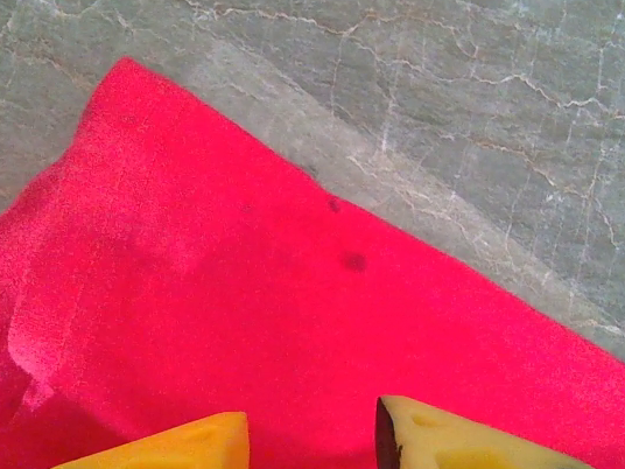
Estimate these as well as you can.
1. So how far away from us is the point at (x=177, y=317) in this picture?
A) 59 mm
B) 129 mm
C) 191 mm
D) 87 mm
B)
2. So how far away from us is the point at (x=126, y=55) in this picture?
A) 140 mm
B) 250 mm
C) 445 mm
A)
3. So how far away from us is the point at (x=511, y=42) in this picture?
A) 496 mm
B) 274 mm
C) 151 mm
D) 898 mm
C)
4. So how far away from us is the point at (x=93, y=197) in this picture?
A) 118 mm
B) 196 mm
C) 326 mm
A)
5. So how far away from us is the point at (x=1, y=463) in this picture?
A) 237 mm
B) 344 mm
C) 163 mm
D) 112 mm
D)
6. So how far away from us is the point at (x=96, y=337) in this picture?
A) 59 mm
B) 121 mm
B)
